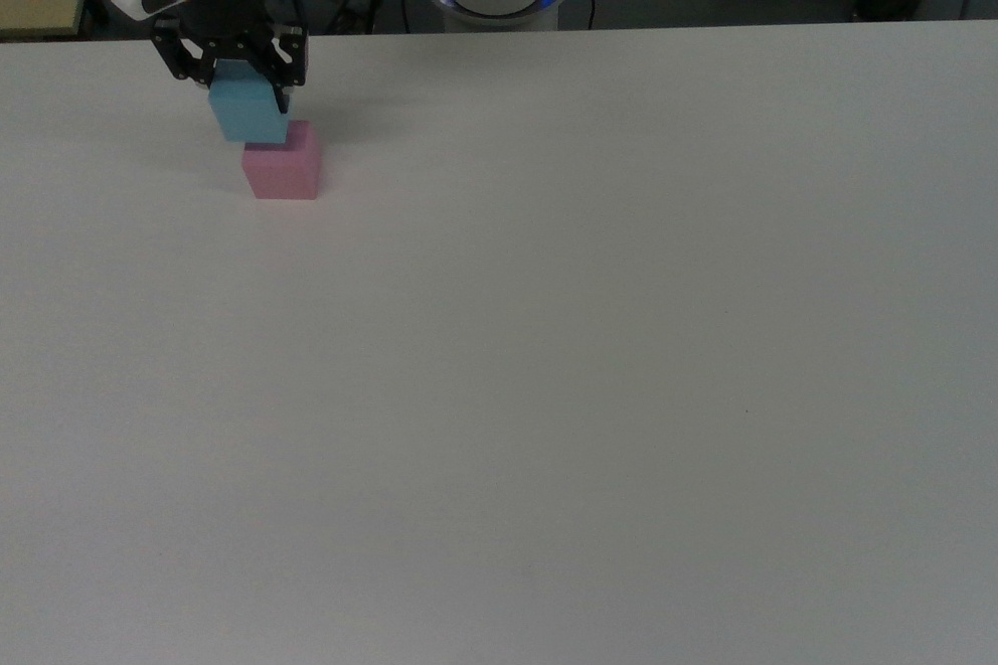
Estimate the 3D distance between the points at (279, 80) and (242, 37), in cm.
5.7
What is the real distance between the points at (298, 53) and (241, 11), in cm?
7.2
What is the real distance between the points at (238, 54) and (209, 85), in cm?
5.8
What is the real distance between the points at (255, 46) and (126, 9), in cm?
14.1
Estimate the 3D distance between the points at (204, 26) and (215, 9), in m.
0.024
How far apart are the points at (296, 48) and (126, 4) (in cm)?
16.1
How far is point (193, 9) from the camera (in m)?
0.760
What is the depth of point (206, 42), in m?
0.816
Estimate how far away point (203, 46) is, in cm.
82.0
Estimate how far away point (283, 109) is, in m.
0.909
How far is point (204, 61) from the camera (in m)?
0.841
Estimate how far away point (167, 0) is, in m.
0.717
